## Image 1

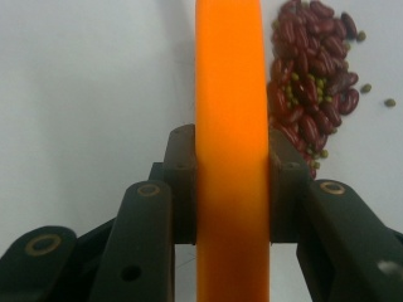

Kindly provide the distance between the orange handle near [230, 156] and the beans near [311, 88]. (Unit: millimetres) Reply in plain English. Straight line: 93 millimeters.
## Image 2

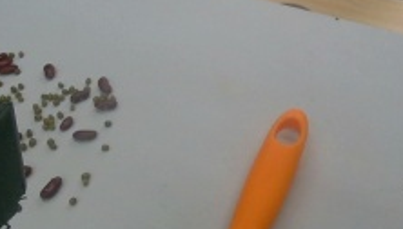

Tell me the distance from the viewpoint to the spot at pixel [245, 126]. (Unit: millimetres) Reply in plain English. Looks like 274 millimeters.
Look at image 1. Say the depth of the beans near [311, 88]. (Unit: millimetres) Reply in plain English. The beans near [311, 88] sits about 150 millimeters away.
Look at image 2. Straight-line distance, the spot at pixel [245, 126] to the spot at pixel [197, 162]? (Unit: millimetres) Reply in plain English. About 46 millimeters.
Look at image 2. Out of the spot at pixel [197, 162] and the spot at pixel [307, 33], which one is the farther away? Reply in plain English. Probably the spot at pixel [307, 33].
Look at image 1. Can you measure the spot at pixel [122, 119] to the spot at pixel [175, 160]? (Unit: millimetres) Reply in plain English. The distance is about 88 millimeters.
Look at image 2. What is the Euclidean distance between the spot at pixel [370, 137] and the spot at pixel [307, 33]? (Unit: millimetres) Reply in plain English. Straight line: 124 millimeters.
